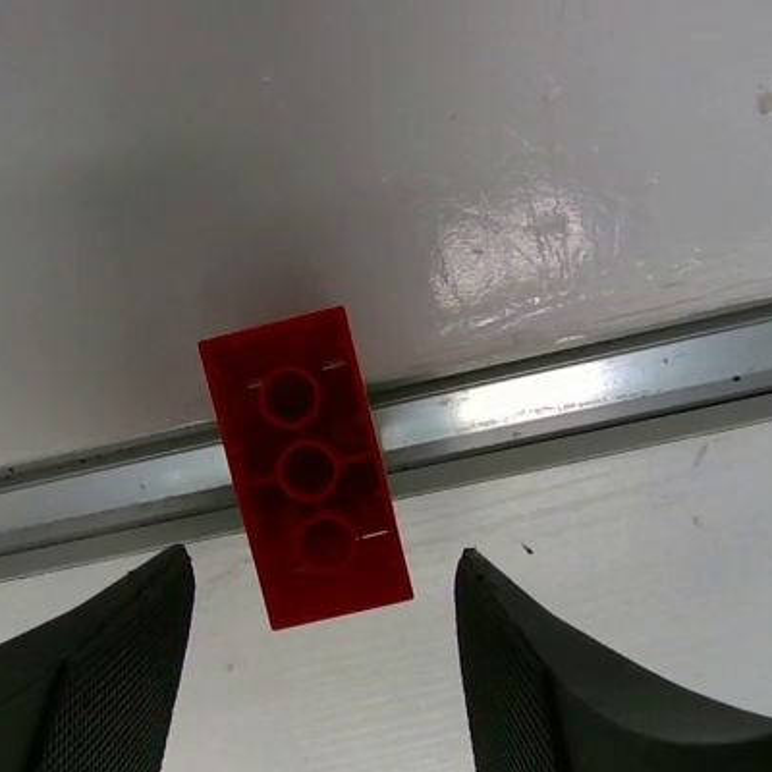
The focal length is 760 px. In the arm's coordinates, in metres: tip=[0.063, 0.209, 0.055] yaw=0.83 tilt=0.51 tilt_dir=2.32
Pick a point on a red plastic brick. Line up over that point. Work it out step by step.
Red plastic brick: at (284, 381)
Going straight down, the gripper lands at: (319, 533)
Offset right in the picture ≈ -0.006 m
Offset up in the picture ≈ 0.031 m
Picture right, in the arm's axes = (cos(yaw), sin(yaw)) = (cos(0.83), sin(0.83)) = (0.675, 0.738)
Picture up, in the arm's axes = (-sin(yaw), cos(yaw)) = (-0.738, 0.675)
Move = offset right · picture right + offset up · picture up = -0.006 · (0.675, 0.738) + 0.031 · (-0.738, 0.675) = (-0.027, 0.016) m
Goal = tip + move = (0.063, 0.209) + (-0.027, 0.016) = (0.036, 0.225) m
Length of the move = √((-0.027)² + 0.016²) = 0.031 m
Lined up before moving (within 0.02 m)? 0.031 ≥ 0.02, so no
